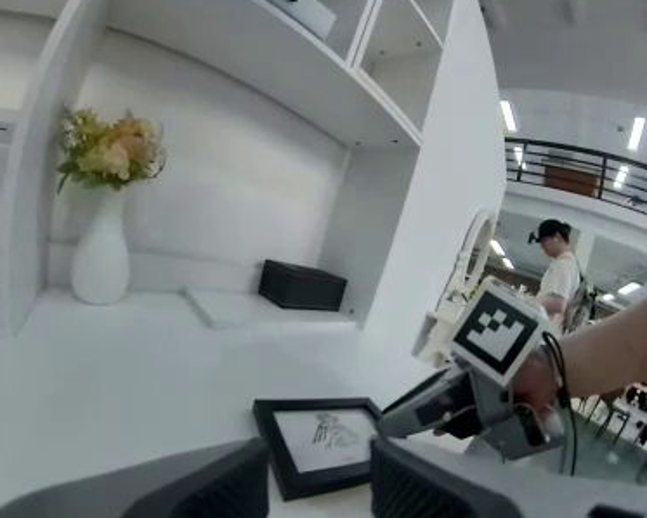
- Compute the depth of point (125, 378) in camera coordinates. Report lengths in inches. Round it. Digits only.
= 9
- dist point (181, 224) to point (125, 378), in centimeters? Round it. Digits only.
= 38
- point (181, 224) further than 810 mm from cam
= No.
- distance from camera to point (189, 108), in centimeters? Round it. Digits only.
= 50
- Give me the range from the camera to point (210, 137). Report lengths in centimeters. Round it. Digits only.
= 54
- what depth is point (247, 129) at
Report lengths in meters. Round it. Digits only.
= 0.59
